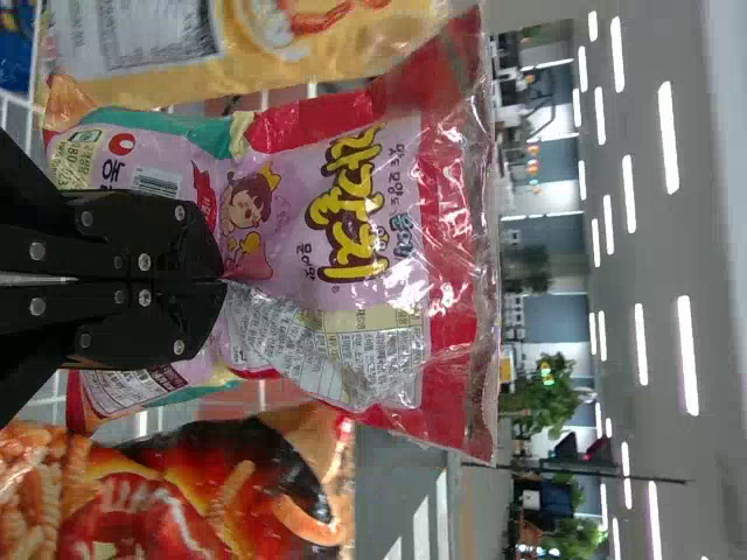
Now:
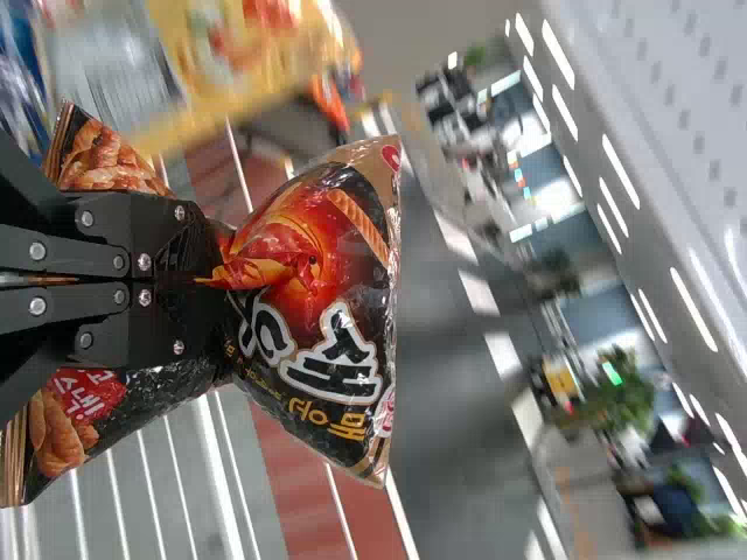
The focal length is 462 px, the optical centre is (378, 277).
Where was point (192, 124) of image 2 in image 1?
[218, 86]
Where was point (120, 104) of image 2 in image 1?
[132, 30]
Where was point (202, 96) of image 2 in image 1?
[242, 58]
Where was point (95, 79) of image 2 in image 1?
out of view
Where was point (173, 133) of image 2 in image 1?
[191, 89]
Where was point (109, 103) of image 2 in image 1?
[117, 22]
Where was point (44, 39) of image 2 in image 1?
out of view
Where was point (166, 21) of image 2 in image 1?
out of view
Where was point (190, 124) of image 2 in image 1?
[217, 85]
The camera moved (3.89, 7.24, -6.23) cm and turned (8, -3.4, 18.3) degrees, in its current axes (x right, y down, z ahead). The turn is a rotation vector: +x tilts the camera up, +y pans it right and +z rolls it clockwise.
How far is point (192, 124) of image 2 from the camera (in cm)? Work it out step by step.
Match in image 1: (218, 86)
Lens distortion: small
Without the rotation = (218, 86) rotated by (-8, 3.4, -18.3) degrees = (214, 211)
Parallax in y = 211 - 124 = 87 px
Pixels from centre = 211 - 277 = -66 px
Depth = (focal length · move down - pixels from centre · move ahead) / parallax = (462 · 7.24 - (-66) · (-6.23)) / 87 = (3344.88 - 411.18) / 87 = 2933.7 / 87 = 33.7 cm
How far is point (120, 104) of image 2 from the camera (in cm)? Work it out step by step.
Match in image 1: (132, 30)
Lens distortion: small
Without the rotation = (132, 30) rotated by (-8, 3.4, -18.3) degrees = (127, 189)
Parallax in y = 189 - 104 = 85 px
Pixels from centre = 189 - 277 = -88 px
Depth = (focal length · move down - pixels from centre · move ahead) / parallax = (462 · 7.24 - (-88) · (-6.23)) / 85 = (3344.88 - 548.24) / 85 = 2796.64 / 85 = 32.9 cm
